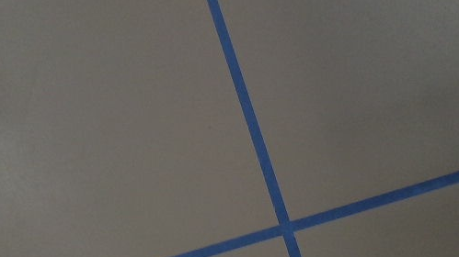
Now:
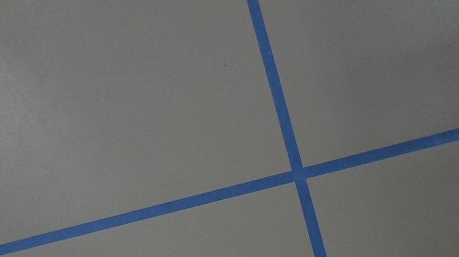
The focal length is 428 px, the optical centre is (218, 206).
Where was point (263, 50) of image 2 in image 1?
[245, 111]
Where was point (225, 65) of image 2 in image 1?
[210, 126]
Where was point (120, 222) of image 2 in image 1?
out of view
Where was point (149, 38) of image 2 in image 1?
[136, 103]
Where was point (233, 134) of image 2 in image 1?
[220, 191]
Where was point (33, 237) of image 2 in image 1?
out of view
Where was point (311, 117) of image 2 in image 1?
[294, 173]
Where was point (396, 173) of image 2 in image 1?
[380, 222]
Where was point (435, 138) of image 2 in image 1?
[414, 187]
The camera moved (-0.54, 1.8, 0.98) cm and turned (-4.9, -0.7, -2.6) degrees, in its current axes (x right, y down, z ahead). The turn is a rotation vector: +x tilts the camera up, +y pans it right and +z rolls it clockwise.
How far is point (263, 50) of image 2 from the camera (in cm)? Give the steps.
Same point in image 1: (245, 111)
Lens distortion: small
Corrected for the turn = (245, 111) rotated by (4.9, 0.7, 2.6) degrees = (256, 73)
Shift in y = 73 − 50 = 23 px
Pixels from centre = 73 − 206 = -133 px
Depth = (focal length × move down − pixels from centre × move ahead) ÷ shift = (428 × 1.8 − (-133) × 0.98) ÷ 23 = (770.4 − (-130.34)) ÷ 23 = 900.74 ÷ 23 = 39.2 cm
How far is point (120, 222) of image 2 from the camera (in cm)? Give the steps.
Same point in image 1: out of view, so can't triangulate
Estimated depth ≈ 39.0 cm
